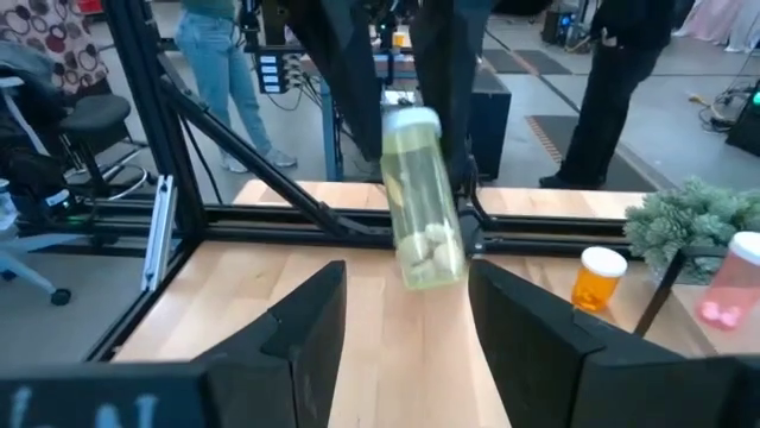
Relative to the gripper, the pink bottle at (732, 296) is on the right.
Looking down the gripper's axis, the fingertips are behind the pink bottle at (732, 296) by 4.4in.
In image space, the end effector points at the pink bottle at (732, 296) after moving down.
